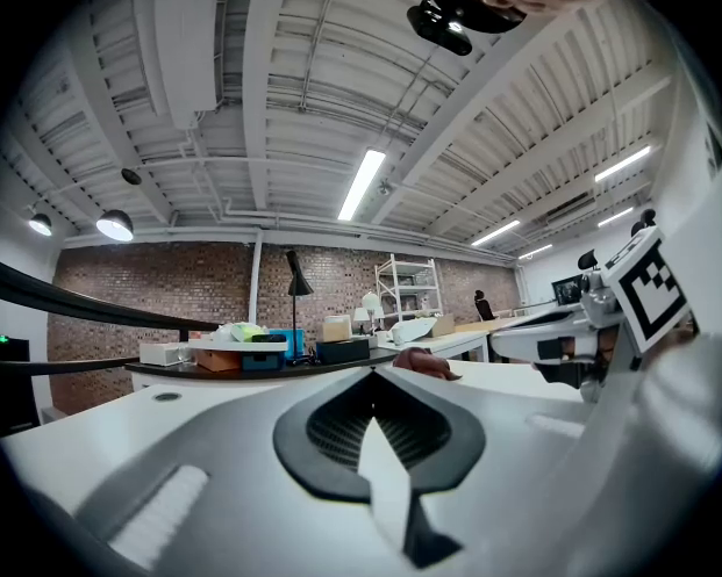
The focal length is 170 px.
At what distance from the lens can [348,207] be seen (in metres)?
2.128

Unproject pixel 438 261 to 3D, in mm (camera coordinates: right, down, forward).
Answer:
(1990, -680, 4248)

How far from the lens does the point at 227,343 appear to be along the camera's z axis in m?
0.533

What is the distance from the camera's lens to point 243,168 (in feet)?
6.106

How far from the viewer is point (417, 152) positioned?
1716 millimetres

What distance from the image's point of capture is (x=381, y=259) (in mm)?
3521

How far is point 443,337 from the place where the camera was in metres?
1.029

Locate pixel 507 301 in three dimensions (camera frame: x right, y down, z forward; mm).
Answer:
(5117, 488, 5101)

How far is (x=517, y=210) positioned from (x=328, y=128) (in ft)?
14.191

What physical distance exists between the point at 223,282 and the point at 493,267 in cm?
736.4

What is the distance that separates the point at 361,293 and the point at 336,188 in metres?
1.814

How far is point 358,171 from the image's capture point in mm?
1575

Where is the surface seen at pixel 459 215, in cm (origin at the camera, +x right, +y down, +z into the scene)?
(191.6, -142.2, 299.5)

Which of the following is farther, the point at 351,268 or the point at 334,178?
the point at 351,268

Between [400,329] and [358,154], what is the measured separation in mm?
2225

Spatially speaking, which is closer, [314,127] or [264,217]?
[314,127]

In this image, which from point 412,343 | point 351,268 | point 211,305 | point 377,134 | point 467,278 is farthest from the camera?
point 467,278

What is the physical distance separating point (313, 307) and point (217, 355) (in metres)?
2.297

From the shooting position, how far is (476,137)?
157.4 cm

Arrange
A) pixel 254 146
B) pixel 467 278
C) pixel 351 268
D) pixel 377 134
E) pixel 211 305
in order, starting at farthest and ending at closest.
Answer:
pixel 467 278
pixel 351 268
pixel 211 305
pixel 377 134
pixel 254 146

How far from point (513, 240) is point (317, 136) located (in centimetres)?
601.4

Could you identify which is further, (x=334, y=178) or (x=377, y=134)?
(x=334, y=178)

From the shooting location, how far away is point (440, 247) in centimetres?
412.3
